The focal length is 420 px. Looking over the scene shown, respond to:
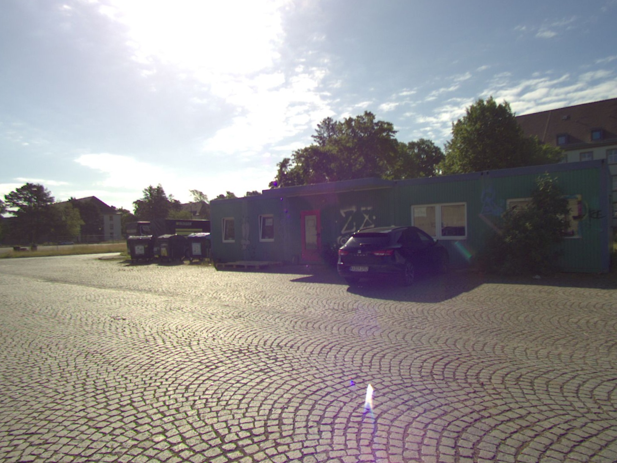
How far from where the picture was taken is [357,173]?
45.4 metres

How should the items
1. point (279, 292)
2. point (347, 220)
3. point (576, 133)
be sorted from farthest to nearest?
point (576, 133) > point (347, 220) > point (279, 292)

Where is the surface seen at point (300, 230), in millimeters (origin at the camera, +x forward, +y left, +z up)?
(17302, 327, 41)

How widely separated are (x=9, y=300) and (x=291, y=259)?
991 centimetres

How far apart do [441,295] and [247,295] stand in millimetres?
4434

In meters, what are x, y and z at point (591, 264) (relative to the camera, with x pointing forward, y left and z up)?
(11.57, -7.56, -0.86)

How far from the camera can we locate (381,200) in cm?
1516

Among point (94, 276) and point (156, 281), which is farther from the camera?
point (94, 276)

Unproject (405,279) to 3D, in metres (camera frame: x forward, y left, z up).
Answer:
(9.99, -2.27, -1.09)

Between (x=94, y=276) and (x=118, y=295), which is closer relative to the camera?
(x=118, y=295)

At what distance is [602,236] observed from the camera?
1141 centimetres

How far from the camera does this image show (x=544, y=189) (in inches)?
461

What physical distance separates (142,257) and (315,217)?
37.3 feet

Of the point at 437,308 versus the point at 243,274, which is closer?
the point at 437,308

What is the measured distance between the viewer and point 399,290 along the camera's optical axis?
387 inches

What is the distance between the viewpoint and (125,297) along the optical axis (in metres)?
10.7

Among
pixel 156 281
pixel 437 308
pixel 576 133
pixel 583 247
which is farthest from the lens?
pixel 576 133

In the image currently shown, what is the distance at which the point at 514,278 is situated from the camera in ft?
36.2

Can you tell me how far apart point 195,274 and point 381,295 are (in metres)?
8.66

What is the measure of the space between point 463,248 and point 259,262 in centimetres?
878

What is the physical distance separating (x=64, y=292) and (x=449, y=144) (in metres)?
34.5

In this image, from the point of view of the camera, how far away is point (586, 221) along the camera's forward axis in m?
11.6

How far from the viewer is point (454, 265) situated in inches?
539
